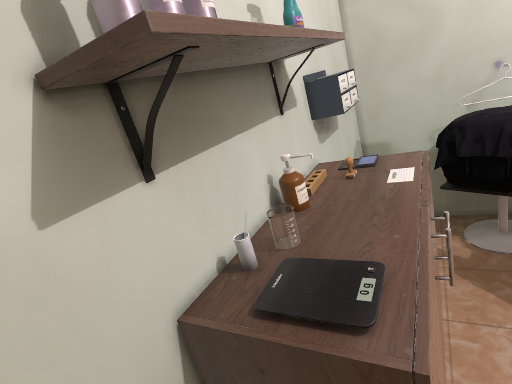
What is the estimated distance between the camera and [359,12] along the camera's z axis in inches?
75.49

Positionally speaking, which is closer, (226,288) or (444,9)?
(226,288)

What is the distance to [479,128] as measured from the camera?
1.524 m

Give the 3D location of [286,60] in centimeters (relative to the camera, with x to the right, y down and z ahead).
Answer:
(12.0, -51.9, 118.0)

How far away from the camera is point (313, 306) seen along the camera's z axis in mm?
519

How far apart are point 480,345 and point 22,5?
172.1 centimetres

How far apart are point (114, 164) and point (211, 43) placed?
0.858 feet

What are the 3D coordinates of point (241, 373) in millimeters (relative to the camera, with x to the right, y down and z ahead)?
(-28, 352, 579)

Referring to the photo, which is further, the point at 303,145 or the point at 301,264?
the point at 303,145

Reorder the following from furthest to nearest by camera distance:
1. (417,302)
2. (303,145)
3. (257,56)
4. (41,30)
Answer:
(303,145)
(257,56)
(417,302)
(41,30)

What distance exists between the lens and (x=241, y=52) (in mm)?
622

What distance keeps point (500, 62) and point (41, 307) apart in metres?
2.304

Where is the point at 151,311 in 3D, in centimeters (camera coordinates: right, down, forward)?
(-19.8, 22.6, 56.5)

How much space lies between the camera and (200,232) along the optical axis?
694 millimetres

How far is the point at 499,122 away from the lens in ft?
4.784

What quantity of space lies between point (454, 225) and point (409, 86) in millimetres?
982

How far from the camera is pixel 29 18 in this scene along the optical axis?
0.425 meters

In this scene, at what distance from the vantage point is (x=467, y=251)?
1755 millimetres

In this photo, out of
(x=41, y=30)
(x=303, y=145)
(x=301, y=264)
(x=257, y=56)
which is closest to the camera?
(x=41, y=30)

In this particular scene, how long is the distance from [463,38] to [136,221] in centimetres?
208.2

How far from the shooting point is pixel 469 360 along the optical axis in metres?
1.173

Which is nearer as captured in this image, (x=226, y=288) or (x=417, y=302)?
(x=417, y=302)

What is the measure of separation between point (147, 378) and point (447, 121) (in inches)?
84.74
